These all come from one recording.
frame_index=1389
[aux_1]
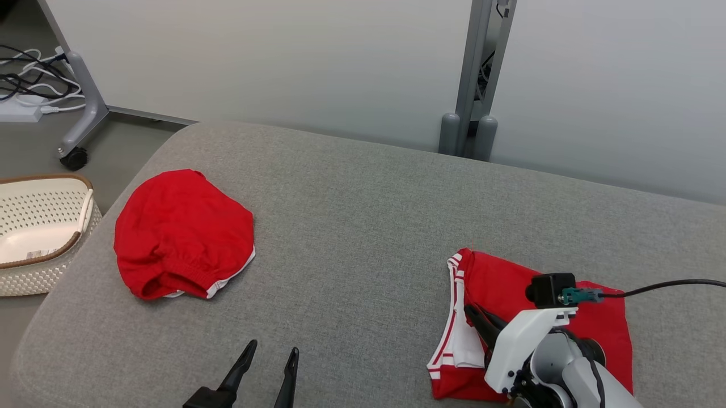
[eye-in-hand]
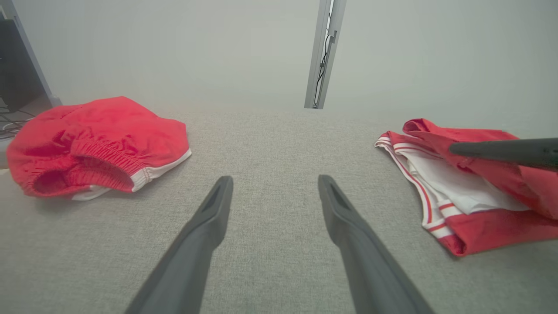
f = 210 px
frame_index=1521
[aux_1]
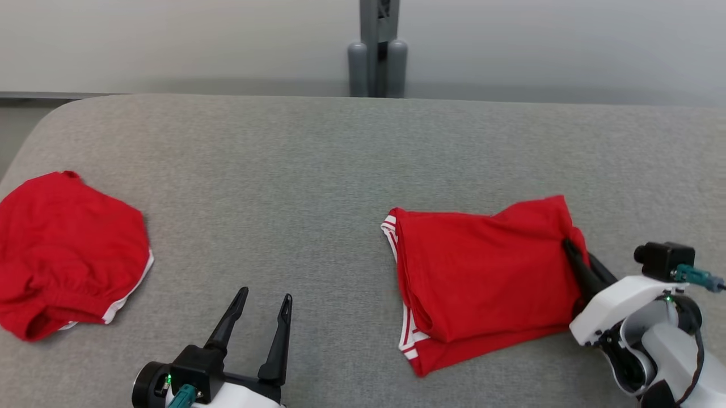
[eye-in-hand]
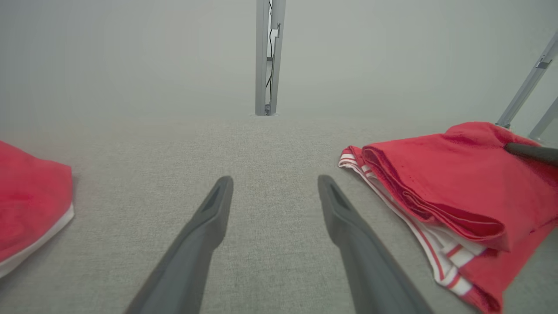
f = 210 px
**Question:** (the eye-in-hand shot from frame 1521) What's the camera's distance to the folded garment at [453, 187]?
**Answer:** I'd say 216 millimetres.

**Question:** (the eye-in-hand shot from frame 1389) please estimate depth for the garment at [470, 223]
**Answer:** The camera is 190 millimetres from the garment at [470, 223].

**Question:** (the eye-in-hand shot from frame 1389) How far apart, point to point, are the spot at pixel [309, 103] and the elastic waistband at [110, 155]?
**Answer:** roughly 672 millimetres

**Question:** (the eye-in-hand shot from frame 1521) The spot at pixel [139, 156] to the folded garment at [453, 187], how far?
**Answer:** Somewhere around 355 millimetres.

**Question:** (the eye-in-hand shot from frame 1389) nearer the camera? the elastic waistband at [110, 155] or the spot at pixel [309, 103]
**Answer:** That's the elastic waistband at [110, 155].

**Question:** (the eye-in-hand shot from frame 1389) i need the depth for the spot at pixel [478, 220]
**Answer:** It's about 191 millimetres away.

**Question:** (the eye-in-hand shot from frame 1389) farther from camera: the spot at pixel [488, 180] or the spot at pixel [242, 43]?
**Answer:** The spot at pixel [242, 43] is further away.

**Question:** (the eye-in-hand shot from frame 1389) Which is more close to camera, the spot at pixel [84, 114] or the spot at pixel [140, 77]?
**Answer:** The spot at pixel [84, 114] is closer to the camera.

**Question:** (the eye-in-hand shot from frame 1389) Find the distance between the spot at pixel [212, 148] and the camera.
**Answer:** I'd say 289 millimetres.

